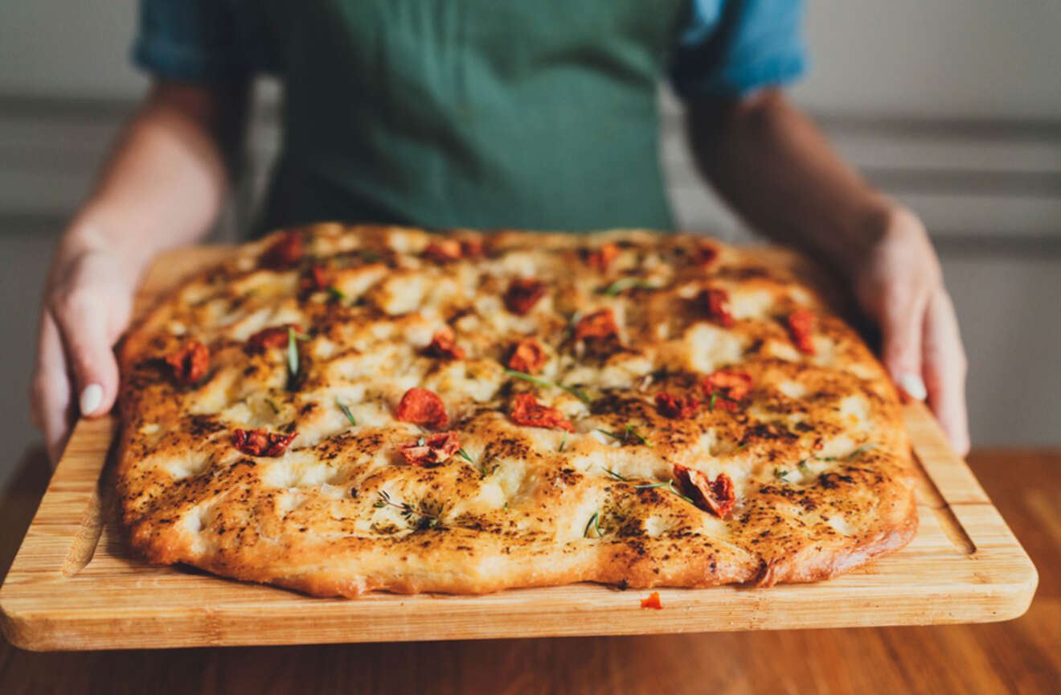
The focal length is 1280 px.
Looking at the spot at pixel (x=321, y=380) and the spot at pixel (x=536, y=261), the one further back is the spot at pixel (x=536, y=261).
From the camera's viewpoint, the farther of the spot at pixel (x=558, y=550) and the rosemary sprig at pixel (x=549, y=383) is the rosemary sprig at pixel (x=549, y=383).
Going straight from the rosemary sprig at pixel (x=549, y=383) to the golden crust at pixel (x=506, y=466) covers 6.8 centimetres.
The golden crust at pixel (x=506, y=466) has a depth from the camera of 54.5 centimetres.
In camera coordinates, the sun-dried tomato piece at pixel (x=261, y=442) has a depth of 55.0 centimetres.
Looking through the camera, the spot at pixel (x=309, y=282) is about 66.7 centimetres away.
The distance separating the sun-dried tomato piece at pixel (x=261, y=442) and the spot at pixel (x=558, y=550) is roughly 13.9 centimetres.
